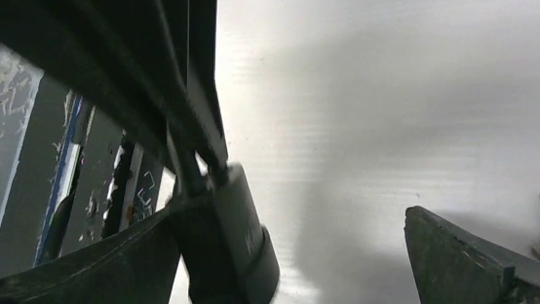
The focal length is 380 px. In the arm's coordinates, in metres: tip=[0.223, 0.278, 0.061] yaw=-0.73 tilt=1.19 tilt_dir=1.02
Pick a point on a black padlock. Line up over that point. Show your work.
Black padlock: at (229, 257)
Going straight down, the gripper lands at: (338, 231)
Error right in the picture ≈ -0.010 m
Error up in the picture ≈ -0.017 m
Picture right, in the arm's axes = (cos(yaw), sin(yaw)) = (cos(-0.73), sin(-0.73)) = (0.745, -0.667)
Picture up, in the arm's axes = (-sin(yaw), cos(yaw)) = (0.667, 0.745)
Move = error right × picture right + error up × picture up = -0.010 × (0.745, -0.667) + (-0.017) × (0.667, 0.745) = (-0.019, -0.006) m
Goal = tip + move = (0.223, 0.278) + (-0.019, -0.006) = (0.204, 0.272) m
Distance to move = √((-0.019)² + (-0.006)²) = 0.01992 m
Lined up before moving (within 0.02 m)? 0.01992 < 0.02, so yes
